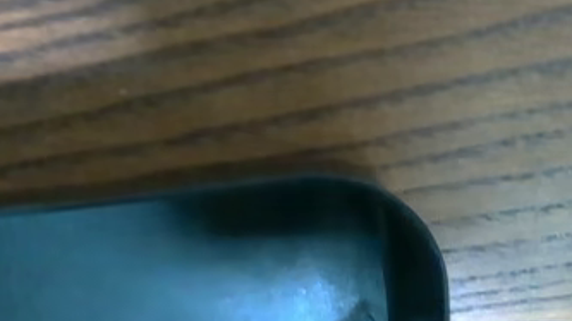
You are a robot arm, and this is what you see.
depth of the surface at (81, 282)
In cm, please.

I'd say 15.1 cm.

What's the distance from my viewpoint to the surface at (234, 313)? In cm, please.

It's 14.8 cm away.

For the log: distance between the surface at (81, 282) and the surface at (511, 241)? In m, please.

I get 0.111 m.

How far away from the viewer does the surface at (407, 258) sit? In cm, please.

The camera is 13.9 cm from the surface at (407, 258).

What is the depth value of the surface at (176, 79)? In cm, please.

The depth is 13.6 cm.

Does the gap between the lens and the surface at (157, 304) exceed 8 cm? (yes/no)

Yes.

